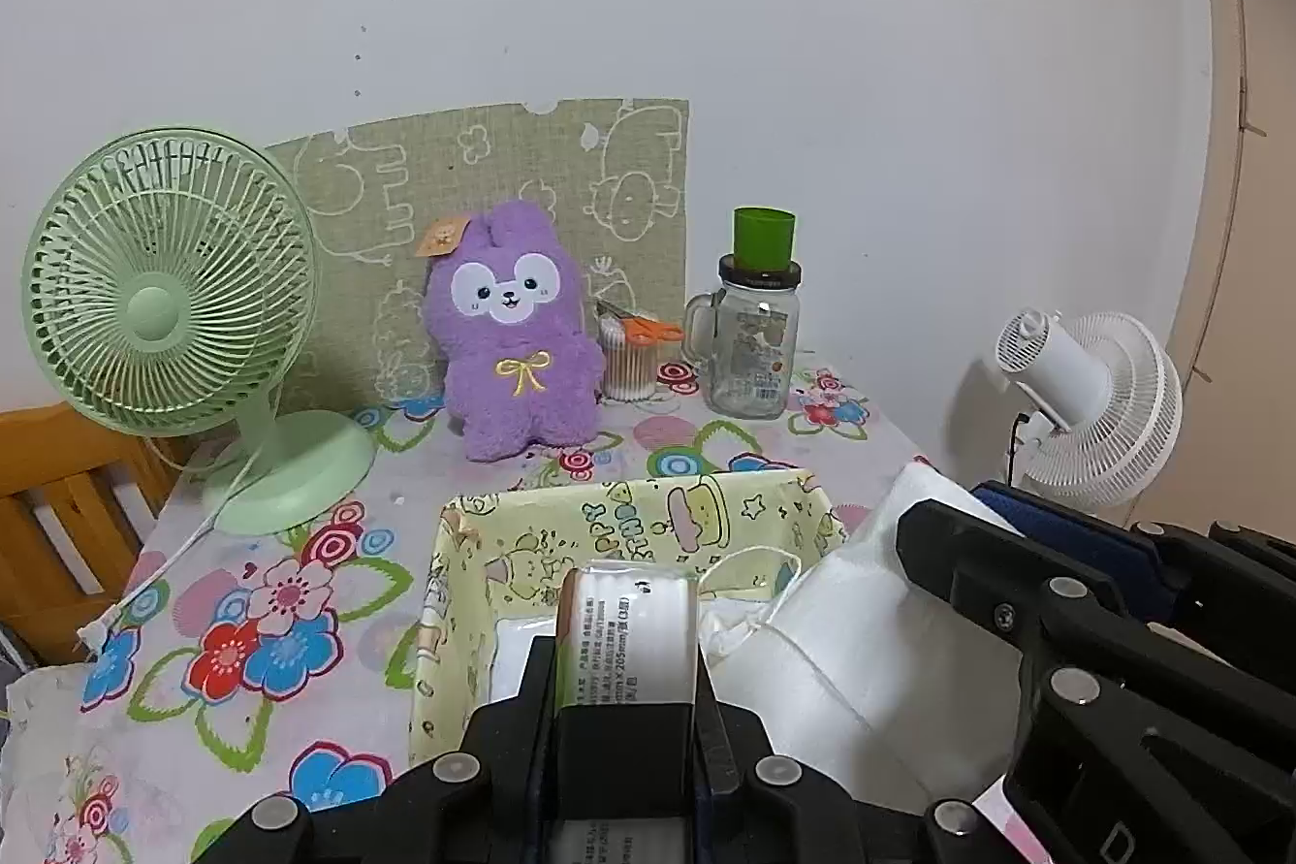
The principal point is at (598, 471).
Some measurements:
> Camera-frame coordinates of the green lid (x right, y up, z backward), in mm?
(126, 209, -439)
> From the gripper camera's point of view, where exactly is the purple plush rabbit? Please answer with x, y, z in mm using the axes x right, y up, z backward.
(-73, 120, -455)
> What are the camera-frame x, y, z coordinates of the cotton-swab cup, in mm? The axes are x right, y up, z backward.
(22, 122, -539)
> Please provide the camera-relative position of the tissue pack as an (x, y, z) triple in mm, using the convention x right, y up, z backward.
(3, -23, -90)
